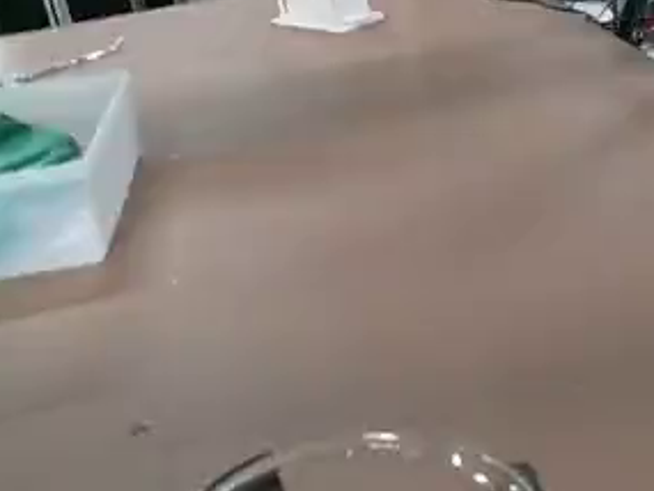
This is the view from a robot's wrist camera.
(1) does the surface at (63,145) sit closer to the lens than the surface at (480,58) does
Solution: yes
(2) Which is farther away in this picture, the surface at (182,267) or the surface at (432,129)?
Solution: surface at (432,129)
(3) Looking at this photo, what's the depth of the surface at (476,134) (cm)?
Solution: 96.5
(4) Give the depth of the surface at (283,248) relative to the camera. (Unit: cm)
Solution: 79.5
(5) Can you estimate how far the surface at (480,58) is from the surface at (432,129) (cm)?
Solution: 27.9
